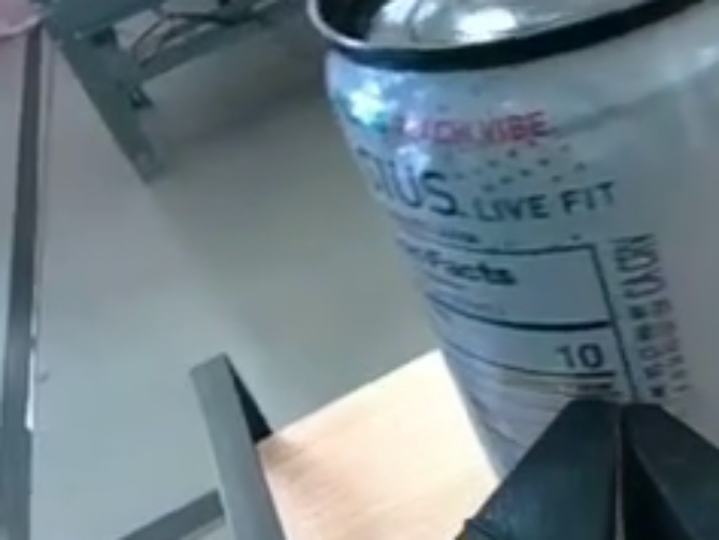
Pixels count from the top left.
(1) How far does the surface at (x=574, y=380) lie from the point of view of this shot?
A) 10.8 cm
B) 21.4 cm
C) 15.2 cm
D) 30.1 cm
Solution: A
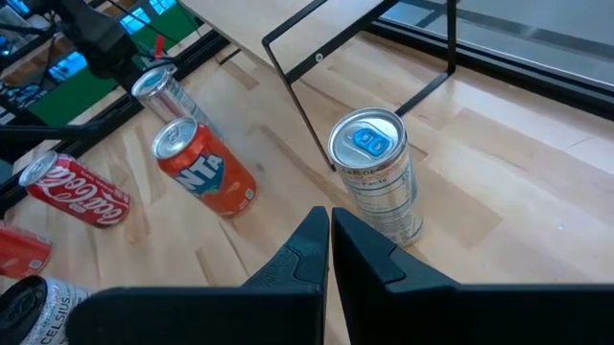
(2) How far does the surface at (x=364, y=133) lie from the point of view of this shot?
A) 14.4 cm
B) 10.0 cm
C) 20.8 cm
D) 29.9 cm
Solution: C
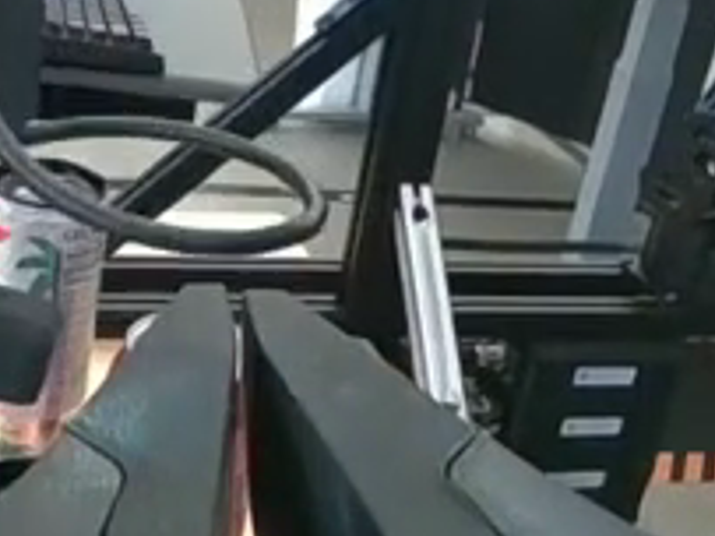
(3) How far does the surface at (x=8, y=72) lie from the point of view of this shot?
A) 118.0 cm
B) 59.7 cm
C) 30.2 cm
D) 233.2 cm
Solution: C
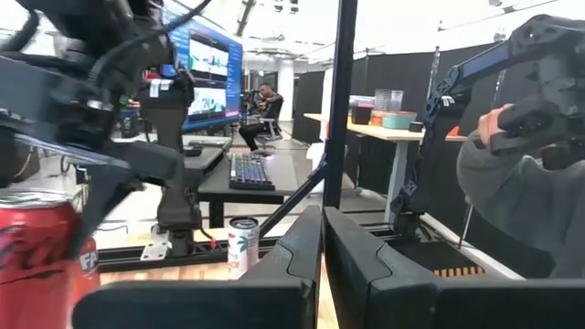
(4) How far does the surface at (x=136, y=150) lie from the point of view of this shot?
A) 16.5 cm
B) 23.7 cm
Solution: B
